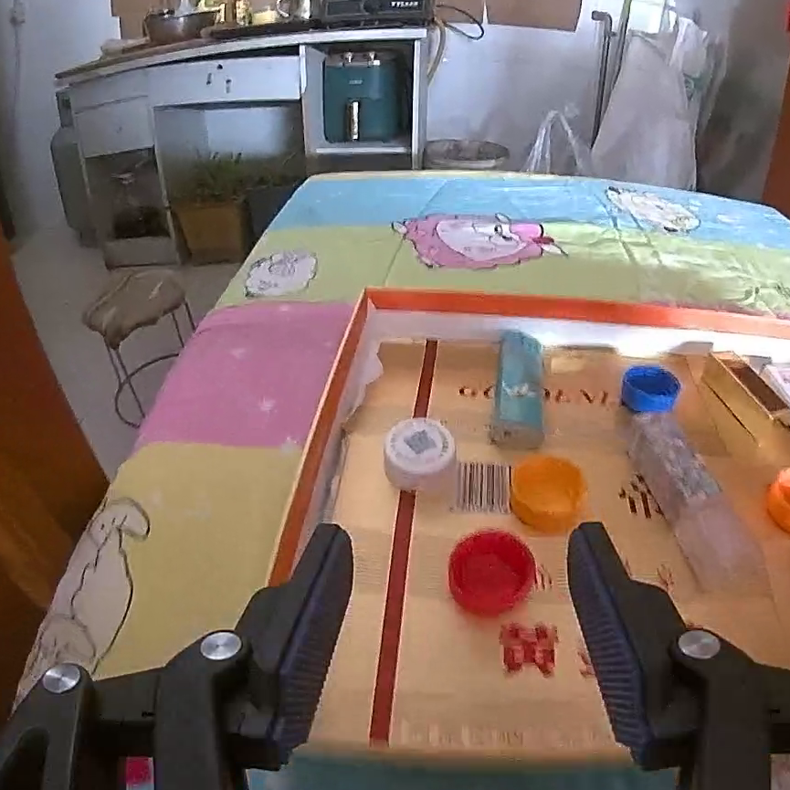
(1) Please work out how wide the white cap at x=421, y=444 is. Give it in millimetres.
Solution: Probably around 28 millimetres.
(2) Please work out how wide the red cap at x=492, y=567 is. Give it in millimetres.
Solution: Probably around 30 millimetres.
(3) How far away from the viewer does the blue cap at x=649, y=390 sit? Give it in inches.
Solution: It's about 11 inches away.
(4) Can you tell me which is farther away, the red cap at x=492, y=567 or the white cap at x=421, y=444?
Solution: The more distant is the white cap.
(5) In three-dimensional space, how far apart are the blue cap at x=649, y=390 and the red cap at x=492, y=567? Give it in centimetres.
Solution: My estimate is 14 centimetres.
